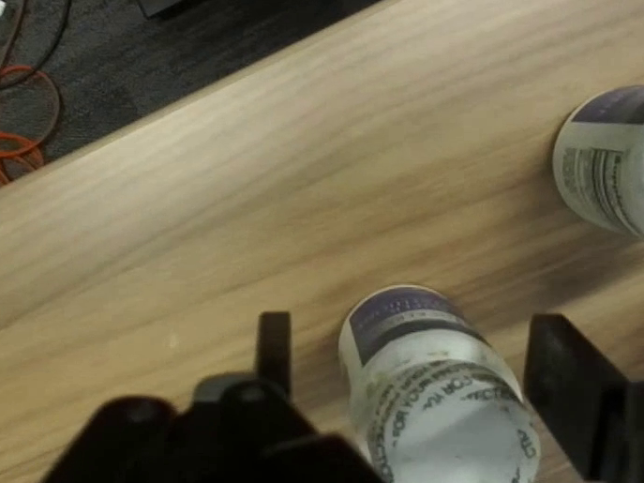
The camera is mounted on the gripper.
[request] I want to know how far the spot at pixel (486, 218) is from the camera. Answer in a sentence.
[reply] Its depth is about 23.9 cm.
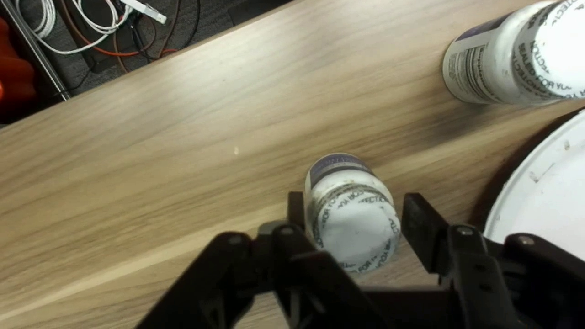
[request] I want to know how far the spot at pixel (90, 60) is from the camera. Answer in a sentence.
[reply] Its depth is about 126.1 cm.
